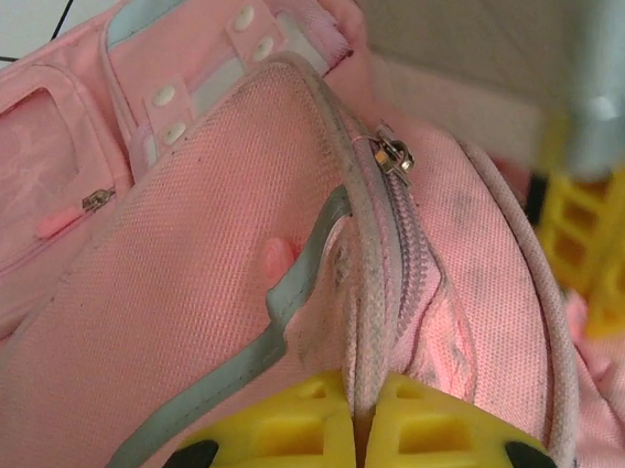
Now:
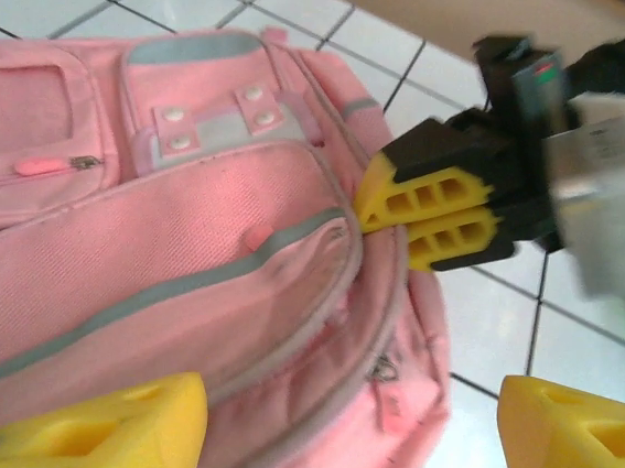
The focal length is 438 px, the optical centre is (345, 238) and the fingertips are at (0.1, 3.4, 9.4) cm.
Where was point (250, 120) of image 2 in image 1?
[247, 61]
